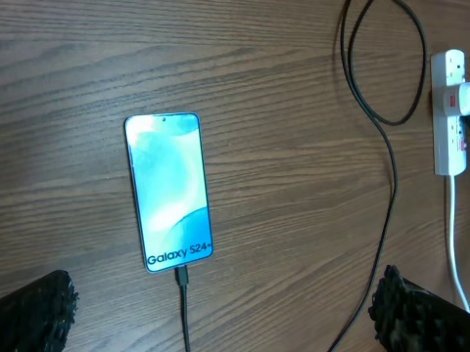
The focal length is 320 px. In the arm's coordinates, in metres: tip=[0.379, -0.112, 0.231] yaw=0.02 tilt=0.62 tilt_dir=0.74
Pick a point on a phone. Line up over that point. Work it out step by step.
Phone: at (163, 136)
Going straight down, the gripper lands at: (111, 197)
Error right in the picture ≈ 0.048 m
Error up in the picture ≈ 0.059 m
Picture right, in the arm's axes = (cos(yaw), sin(yaw)) = (cos(0.02), sin(0.02)) = (1.000, 0.020)
Picture up, in the arm's axes = (-sin(yaw), cos(yaw)) = (-0.020, 1.000)
Move = error right × picture right + error up × picture up = 0.048 × (1.000, 0.020) + 0.059 × (-0.020, 1.000) = (0.047, 0.060) m
Goal = tip + move = (0.379, -0.112) + (0.047, 0.060) = (0.426, -0.052) m
Length of the move = √(0.047² + 0.060²) = 0.076 m
Lined up already (within 0.02 m)? 0.076 ≥ 0.02, so no
